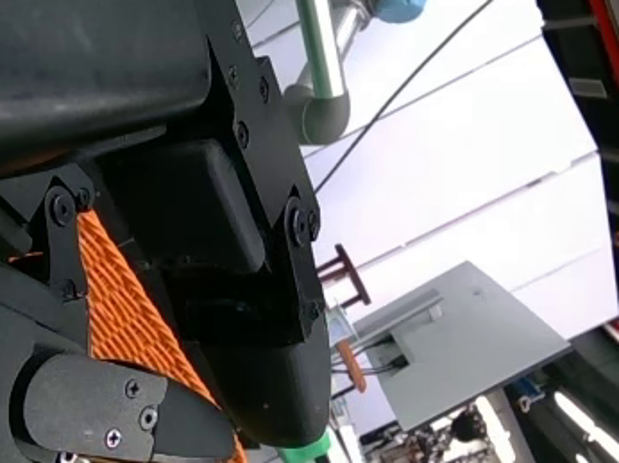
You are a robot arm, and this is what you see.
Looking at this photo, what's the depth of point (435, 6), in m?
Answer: Approx. 1.812m.
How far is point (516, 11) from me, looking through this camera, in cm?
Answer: Approx. 185.6cm.
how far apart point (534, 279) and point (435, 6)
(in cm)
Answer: Approx. 89.8cm.
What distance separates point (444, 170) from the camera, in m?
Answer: Approx. 1.988m.
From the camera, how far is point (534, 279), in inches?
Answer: Approx. 87.6in.
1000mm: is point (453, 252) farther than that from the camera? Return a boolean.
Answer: True
